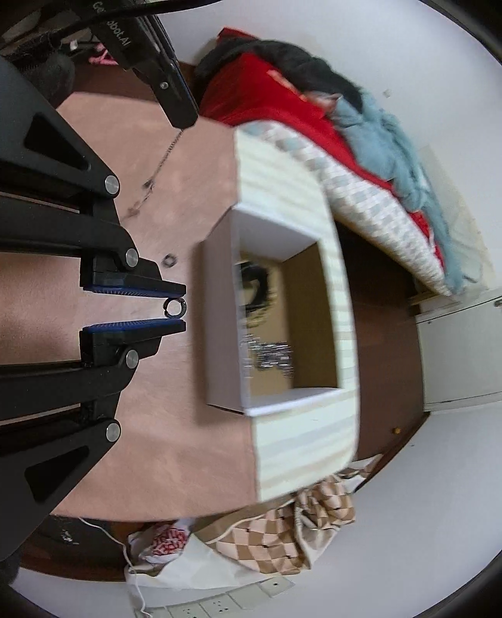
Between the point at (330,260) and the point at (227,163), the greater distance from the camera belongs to the point at (330,260).
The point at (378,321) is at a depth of 132.1 centimetres.
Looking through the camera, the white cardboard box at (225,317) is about 19.6 centimetres away.
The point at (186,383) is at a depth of 21.1 centimetres.
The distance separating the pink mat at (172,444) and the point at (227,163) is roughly 37.4 centimetres.
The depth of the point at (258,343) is 26.2 centimetres.
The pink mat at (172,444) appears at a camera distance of 18.7 centimetres.
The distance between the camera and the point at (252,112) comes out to 38.0 centimetres.
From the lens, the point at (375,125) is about 69.6 centimetres away.
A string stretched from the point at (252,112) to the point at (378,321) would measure 136.2 centimetres.
